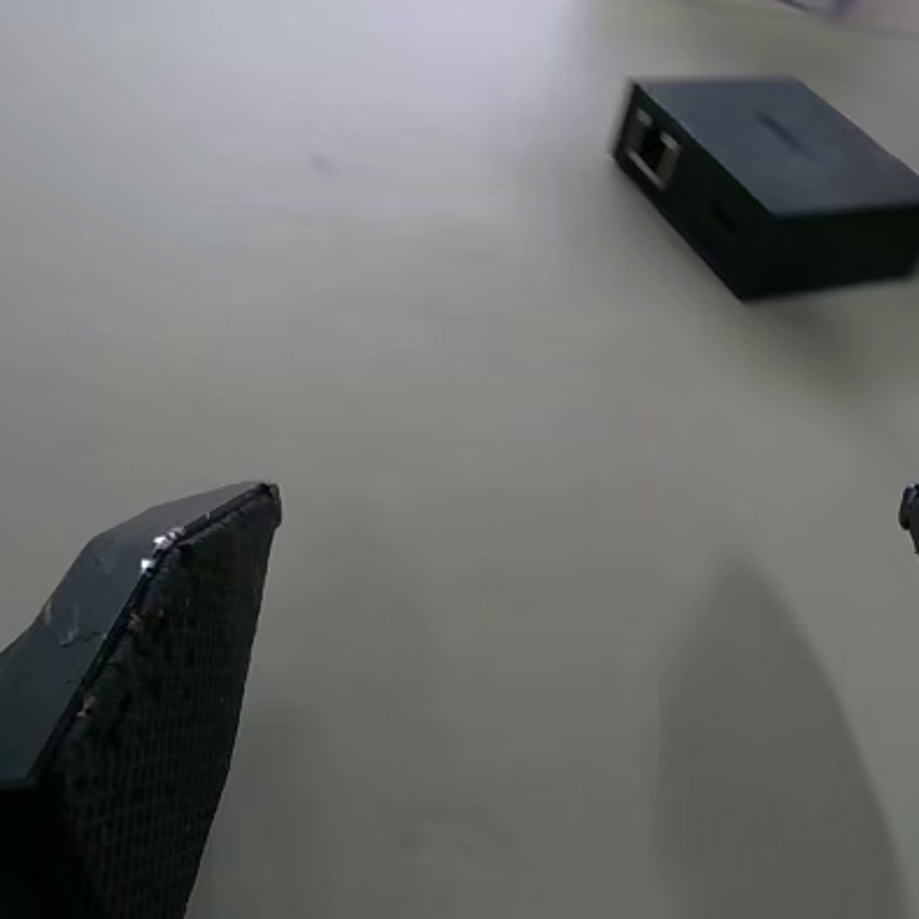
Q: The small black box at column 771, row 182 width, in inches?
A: 2.6 inches
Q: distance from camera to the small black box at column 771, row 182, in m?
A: 0.175 metres
